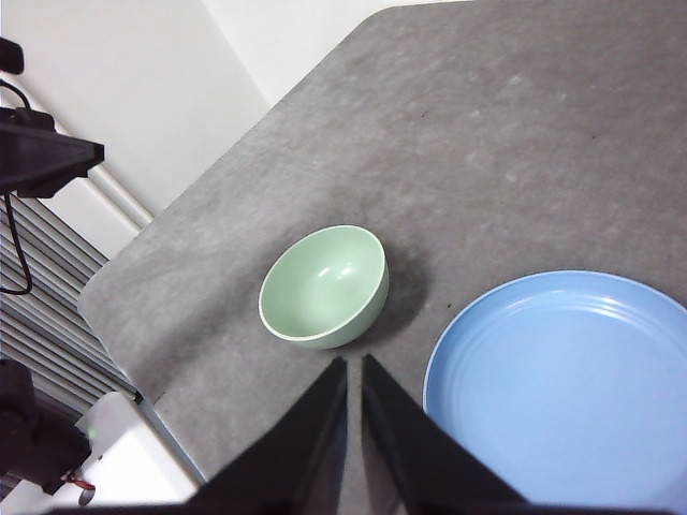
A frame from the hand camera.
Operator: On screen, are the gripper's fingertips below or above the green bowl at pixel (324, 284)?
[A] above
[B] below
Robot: B
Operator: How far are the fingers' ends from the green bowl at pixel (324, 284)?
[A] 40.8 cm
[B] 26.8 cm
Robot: A
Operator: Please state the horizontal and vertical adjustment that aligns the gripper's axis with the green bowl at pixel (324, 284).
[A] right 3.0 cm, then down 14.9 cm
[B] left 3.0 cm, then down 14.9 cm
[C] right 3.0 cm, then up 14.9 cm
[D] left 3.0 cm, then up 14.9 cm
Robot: B
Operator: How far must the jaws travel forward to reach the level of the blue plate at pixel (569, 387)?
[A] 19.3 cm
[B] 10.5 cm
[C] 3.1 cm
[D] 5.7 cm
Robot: A
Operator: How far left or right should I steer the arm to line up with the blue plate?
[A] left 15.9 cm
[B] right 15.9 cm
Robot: B
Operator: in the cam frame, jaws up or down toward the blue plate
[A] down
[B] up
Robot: A
